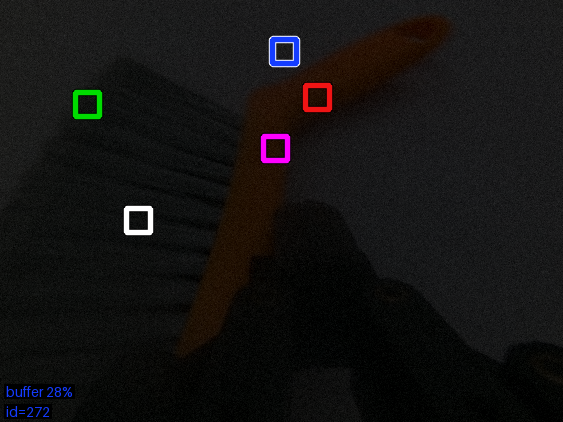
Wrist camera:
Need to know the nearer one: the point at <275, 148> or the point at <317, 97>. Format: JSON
{"value": "point at <275, 148>"}
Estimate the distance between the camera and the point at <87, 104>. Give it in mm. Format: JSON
{"value_mm": 138}
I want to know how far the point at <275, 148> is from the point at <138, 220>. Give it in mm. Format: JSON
{"value_mm": 48}
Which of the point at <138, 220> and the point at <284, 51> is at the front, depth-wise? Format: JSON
{"value": "point at <138, 220>"}
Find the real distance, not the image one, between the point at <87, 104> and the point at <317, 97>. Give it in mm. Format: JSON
{"value_mm": 86}
